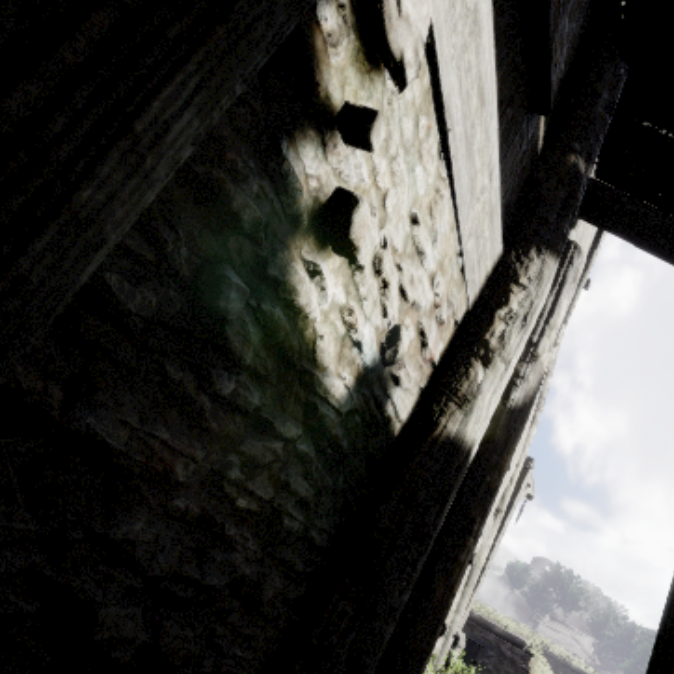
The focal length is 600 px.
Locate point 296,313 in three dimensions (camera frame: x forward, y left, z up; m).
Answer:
(1.78, 0.11, 0.06)

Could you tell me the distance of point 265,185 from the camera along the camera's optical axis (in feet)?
4.82

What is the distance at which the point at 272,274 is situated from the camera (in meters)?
1.61

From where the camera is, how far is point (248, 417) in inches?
67.6

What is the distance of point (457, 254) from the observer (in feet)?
8.90

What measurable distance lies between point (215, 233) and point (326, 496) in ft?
4.27

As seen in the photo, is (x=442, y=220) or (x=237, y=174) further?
(x=442, y=220)

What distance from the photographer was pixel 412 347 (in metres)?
2.61

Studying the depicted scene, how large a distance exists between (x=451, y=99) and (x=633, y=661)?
7692 cm

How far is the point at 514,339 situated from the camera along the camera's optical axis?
3.15m

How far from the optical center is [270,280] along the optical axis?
1.61m

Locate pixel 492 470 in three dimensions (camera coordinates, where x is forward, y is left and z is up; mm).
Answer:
(4848, -1310, -1128)

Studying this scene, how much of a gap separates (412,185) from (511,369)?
1.42 metres

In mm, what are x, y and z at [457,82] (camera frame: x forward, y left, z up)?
(2107, -422, 879)

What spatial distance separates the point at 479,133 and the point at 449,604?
12.0 feet

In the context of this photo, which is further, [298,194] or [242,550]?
[242,550]

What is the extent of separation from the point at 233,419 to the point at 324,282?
1.63 feet

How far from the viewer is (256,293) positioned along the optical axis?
1.57 metres

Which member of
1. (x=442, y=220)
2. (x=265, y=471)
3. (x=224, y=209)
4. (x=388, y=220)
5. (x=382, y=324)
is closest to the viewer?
(x=224, y=209)

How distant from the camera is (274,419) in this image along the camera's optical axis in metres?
1.84

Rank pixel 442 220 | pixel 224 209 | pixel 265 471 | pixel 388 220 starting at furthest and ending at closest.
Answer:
pixel 442 220, pixel 388 220, pixel 265 471, pixel 224 209

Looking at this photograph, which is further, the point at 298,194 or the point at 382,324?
the point at 382,324

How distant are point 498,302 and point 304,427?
5.16ft
